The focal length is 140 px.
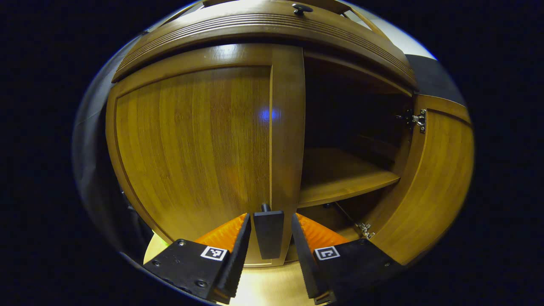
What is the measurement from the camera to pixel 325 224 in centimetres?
38.2

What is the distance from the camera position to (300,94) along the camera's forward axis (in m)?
0.113

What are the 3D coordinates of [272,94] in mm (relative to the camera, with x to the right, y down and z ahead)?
(1, -60, 110)

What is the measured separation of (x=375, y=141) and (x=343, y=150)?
138mm

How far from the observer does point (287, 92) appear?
0.365 ft

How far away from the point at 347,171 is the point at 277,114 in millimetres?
213

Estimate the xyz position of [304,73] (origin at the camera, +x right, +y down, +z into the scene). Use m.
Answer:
(0.031, -0.087, 0.106)

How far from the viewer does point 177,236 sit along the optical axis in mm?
164

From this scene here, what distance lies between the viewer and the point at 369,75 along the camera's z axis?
0.385ft

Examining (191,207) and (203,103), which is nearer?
(203,103)

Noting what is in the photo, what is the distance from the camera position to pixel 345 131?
0.405 meters

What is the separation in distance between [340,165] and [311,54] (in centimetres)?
25.8

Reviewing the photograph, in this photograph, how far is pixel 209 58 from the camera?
0.282 feet

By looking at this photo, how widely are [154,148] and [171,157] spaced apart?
2.8 cm

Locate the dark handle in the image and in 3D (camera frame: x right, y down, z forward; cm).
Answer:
[268, 233], at (-0.3, 9.9, 12.7)

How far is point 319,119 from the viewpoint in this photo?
1.324 feet

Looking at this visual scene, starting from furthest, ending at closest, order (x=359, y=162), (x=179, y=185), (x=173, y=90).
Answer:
1. (x=359, y=162)
2. (x=179, y=185)
3. (x=173, y=90)
